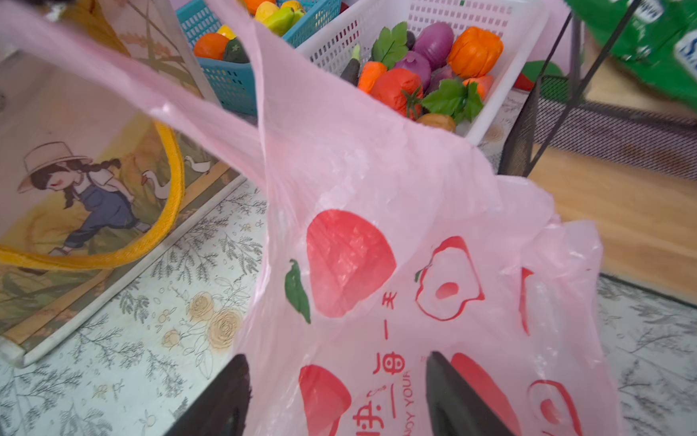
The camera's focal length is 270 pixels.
Determine whether point <222, 228> is positioned farther from the camera than point <141, 193>.
(a) Yes
(b) No
(a)
Who's farther from the camera here, point <214, 248> or point <36, 81>?
(a) point <214, 248>
(b) point <36, 81>
(a)
From where this photo was taken, how far away is point <471, 96>?
(a) 33.8 centimetres
(b) 53.3 centimetres
(a)
what depth is point <139, 0> at
(a) 21.9 centimetres
(b) 32.5 centimetres
(a)
